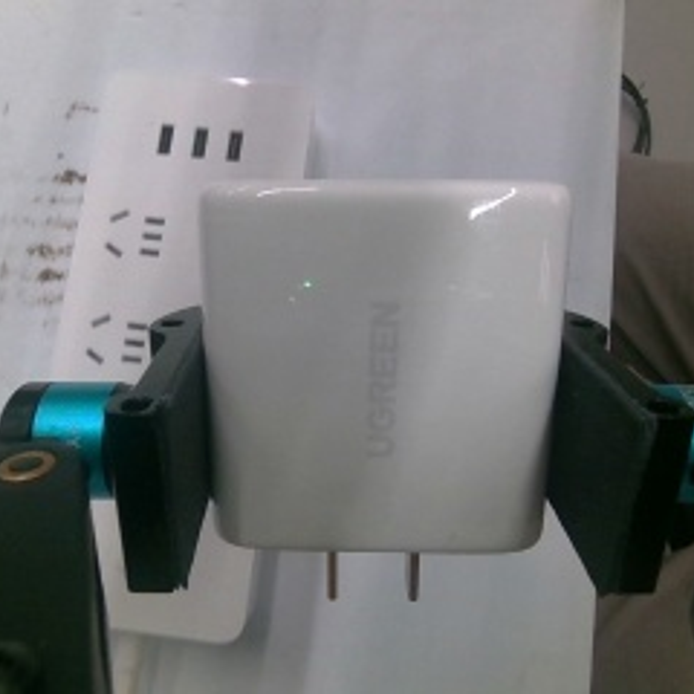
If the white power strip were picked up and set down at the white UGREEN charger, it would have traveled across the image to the right.
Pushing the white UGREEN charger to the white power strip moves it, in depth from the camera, farther
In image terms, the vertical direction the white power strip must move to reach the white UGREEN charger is down.
